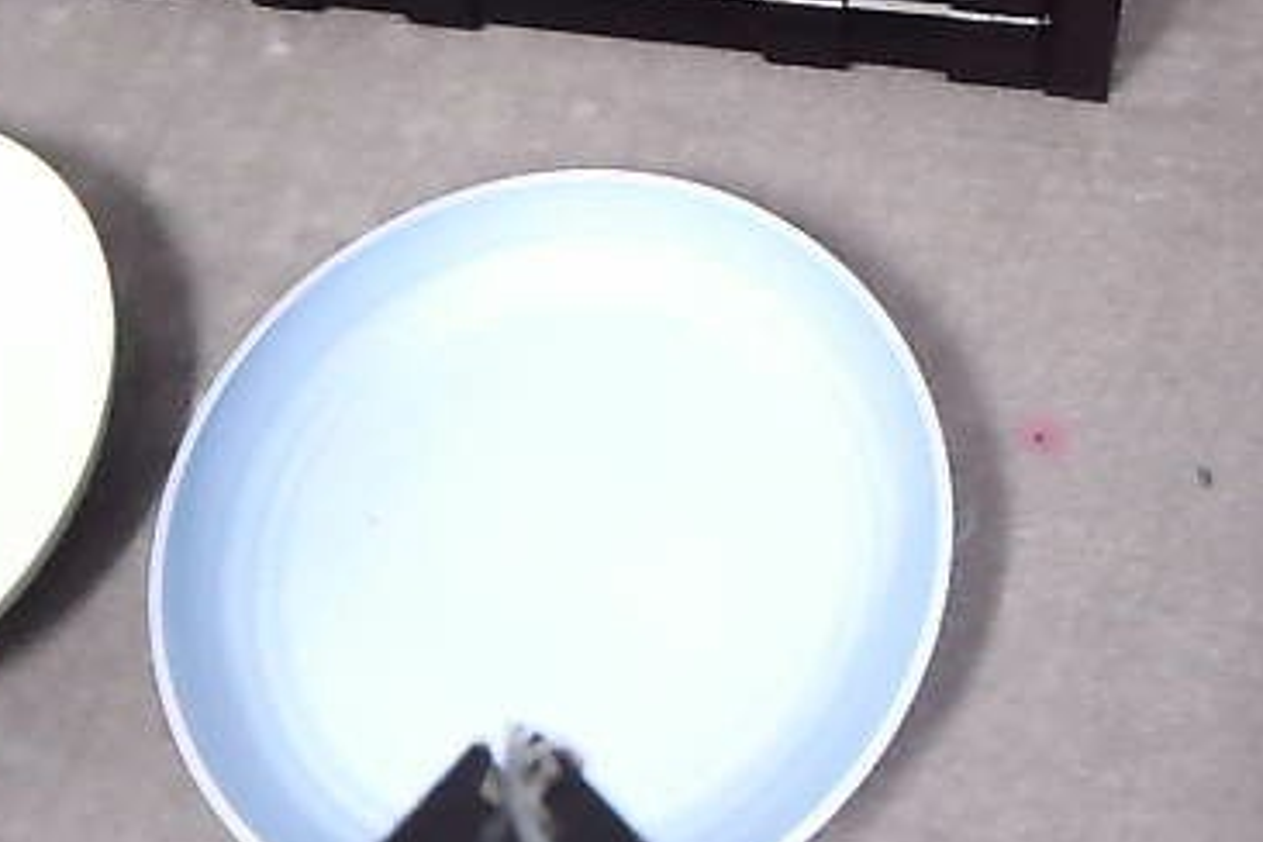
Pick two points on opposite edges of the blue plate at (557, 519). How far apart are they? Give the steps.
Physical size ≈ 19.9 cm
Edges: (153, 536), (954, 536)
Size in pixels = 954 - 153 = 801 px
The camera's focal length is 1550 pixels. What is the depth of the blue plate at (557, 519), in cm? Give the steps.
Depth = focal length × physical size / size in pixels = 1550 × 19.9 / 801 = 38.5 cm
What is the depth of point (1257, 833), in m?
0.329
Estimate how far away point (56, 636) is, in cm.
43.1
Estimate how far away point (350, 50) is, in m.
0.483
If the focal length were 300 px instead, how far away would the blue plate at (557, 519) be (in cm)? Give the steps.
Depth = focal length × physical size / size in pixels = 300 × 19.9 / 801 = 7.5 cm
